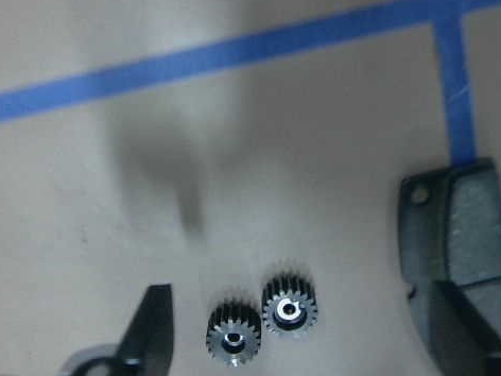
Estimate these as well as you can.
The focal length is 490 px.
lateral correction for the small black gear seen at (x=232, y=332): left
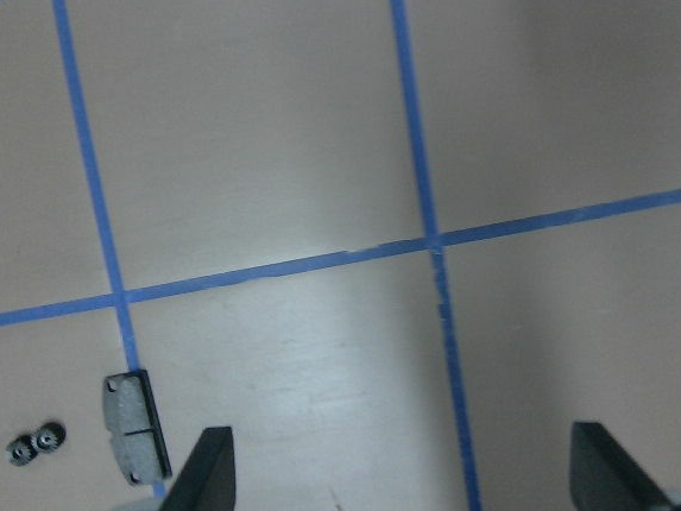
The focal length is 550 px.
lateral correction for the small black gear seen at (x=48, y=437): left
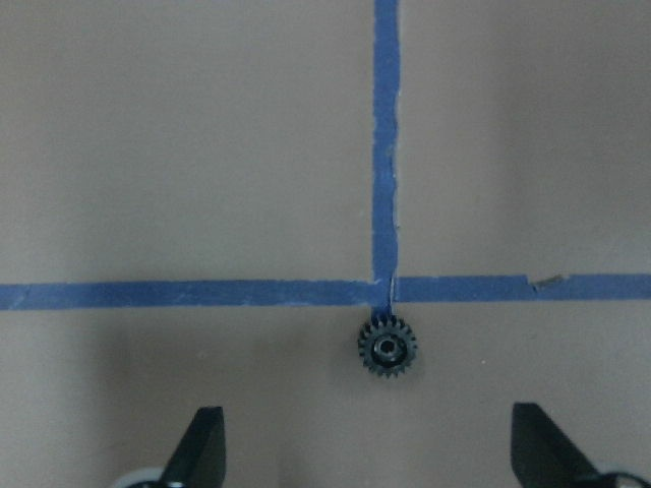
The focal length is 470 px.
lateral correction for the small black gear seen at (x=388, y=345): right
